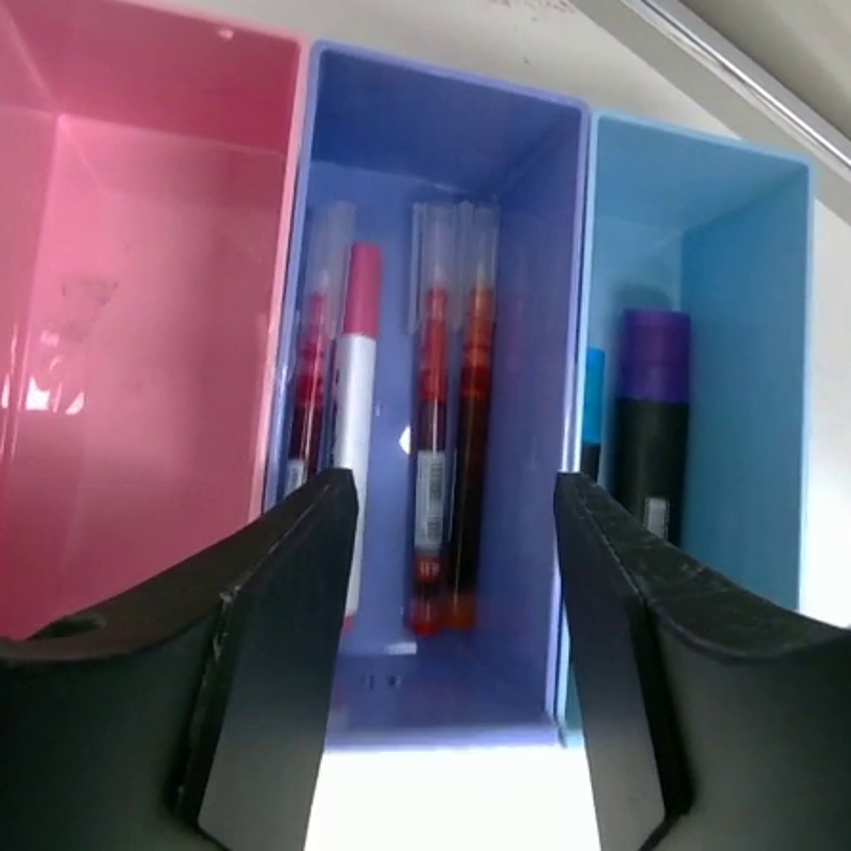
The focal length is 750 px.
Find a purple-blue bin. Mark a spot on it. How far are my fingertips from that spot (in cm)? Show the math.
Where the fingertips would meet: pixel (453, 485), depth ≈ 14.9 cm
Purple-blue bin: pixel (403, 134), depth ≈ 22.1 cm
Ahead = object depth - fingertip depth = 22.1 - 14.9 = 7.2 cm
Right of the fingertips ≈ -1.8 cm
Down from the fingertips ≈ -9.6 cm
Distance = √(ahead² + right² + down²) = √(7.2² + (-1.8)² + (-9.6)²) = 12.1 cm
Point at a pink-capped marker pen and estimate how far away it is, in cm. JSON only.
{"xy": [365, 283], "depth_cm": 23.9}
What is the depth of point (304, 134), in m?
0.177
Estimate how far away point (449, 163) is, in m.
0.237
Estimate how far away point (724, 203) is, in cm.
25.0
